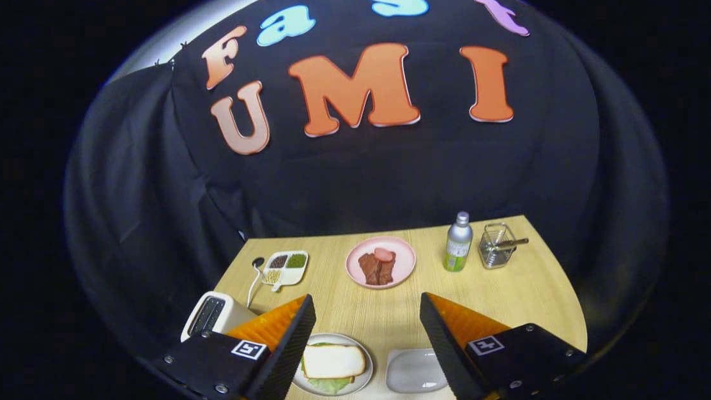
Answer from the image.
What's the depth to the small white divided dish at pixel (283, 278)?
Close to 60.0 centimetres.

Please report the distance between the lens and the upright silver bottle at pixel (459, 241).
About 44.3 centimetres from the camera.

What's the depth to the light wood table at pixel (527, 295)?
Its depth is about 34.2 centimetres.

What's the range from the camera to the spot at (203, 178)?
It's roughly 93.2 centimetres from the lens.

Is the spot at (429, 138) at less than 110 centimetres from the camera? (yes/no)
yes

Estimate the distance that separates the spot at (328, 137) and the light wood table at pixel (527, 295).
83.4 centimetres

